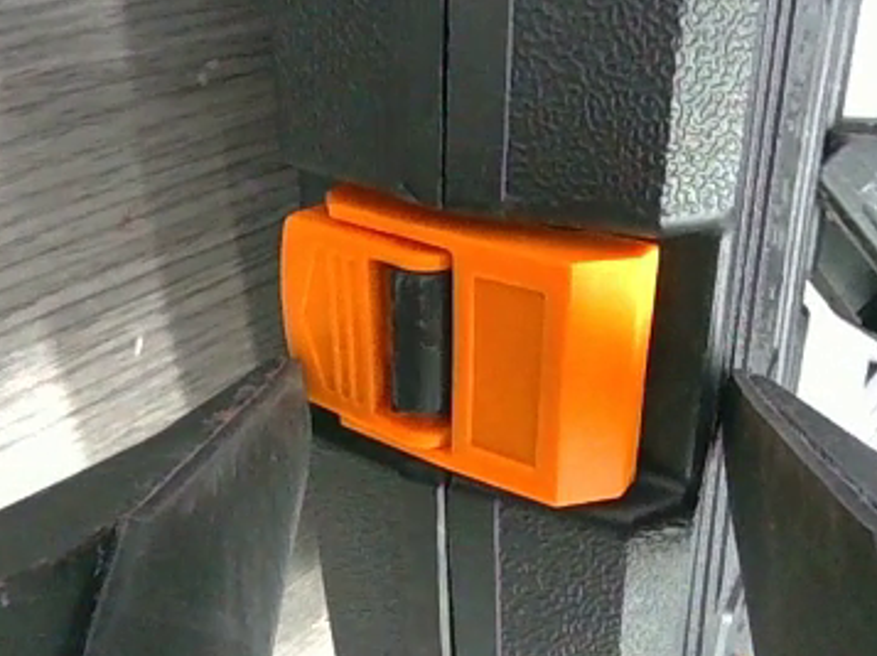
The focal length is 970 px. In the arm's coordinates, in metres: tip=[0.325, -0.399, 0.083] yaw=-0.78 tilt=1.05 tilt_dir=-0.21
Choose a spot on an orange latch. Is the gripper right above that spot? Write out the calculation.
Orange latch: at (472, 345)
Where the gripper would land: (514, 383)
Offset right in the picture: about -0.015 m
Offset up in the picture: about 0.015 m
Picture right, in the arm's axes = (cos(yaw), sin(yaw)) = (cos(-0.78), sin(-0.78)) = (0.711, -0.703)
Picture up, in the arm's axes = (-sin(yaw), cos(yaw)) = (0.703, 0.711)
Move = offset right * picture right + offset up * picture up = -0.015 * (0.711, -0.703) + 0.015 * (0.703, 0.711) = (0.000, 0.021) m
New position = tip + move = (0.325, -0.399) + (0.000, 0.021) = (0.325, -0.378) m
Distance to move = sqrt(0.000^2 + 0.021^2) = 0.021 m
Lined up (within 0.02 m)? 0.021 >= 0.02, so no
